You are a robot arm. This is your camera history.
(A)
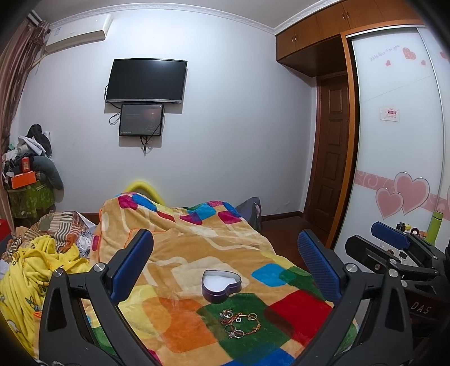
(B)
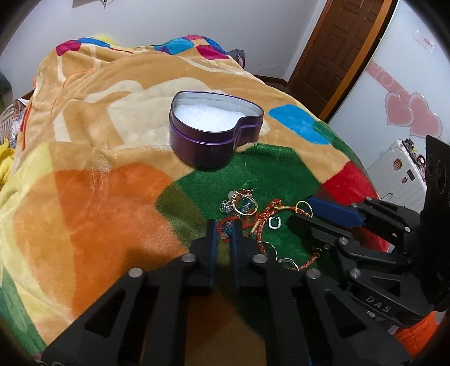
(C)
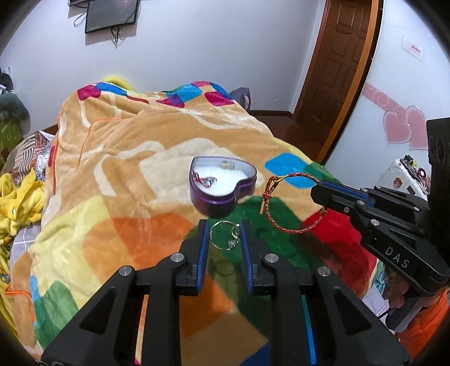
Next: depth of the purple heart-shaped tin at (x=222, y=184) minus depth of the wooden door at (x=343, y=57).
About -88 centimetres

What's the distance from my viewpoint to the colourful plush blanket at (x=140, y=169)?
About 26 centimetres

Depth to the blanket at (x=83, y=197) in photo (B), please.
About 9 centimetres

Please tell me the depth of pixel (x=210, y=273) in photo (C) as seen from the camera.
About 16 centimetres

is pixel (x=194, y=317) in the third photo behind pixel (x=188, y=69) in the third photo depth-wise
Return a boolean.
False

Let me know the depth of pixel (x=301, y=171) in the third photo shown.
About 32 centimetres

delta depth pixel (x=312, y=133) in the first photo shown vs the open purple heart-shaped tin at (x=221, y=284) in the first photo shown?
About 170 centimetres

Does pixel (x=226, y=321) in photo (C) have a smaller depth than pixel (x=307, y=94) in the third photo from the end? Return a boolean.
True

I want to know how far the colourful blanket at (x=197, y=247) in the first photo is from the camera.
About 53 centimetres

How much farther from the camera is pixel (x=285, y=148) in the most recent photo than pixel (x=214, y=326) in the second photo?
30 centimetres

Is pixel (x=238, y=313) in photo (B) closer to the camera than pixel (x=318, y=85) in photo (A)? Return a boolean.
True

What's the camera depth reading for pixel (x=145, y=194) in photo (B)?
About 12 centimetres

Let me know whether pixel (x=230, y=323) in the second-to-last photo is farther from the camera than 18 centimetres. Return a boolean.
False

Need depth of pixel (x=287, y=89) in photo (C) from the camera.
About 184 centimetres

